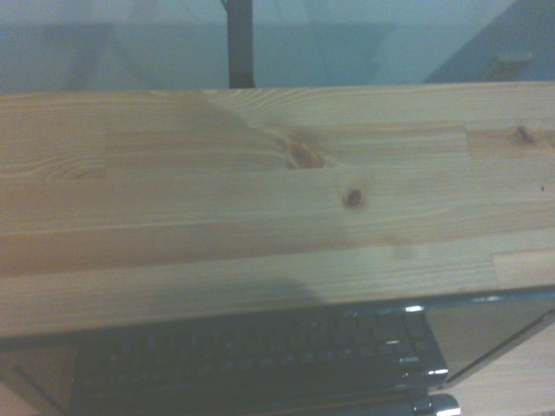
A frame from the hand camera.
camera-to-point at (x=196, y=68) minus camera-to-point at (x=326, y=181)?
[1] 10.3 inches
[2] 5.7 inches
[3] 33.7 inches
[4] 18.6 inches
[4] 18.6 inches
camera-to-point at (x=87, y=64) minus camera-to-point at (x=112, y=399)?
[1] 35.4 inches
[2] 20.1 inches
[2] 20.1 inches
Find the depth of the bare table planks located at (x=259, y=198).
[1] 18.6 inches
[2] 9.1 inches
[1] 18.6 inches
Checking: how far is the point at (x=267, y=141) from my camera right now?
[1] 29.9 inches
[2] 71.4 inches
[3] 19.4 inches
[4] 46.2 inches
[3] 19.4 inches
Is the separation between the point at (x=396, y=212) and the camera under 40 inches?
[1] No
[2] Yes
[2] Yes
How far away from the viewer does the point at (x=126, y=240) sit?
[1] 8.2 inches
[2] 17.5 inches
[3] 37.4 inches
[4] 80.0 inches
[2] 17.5 inches
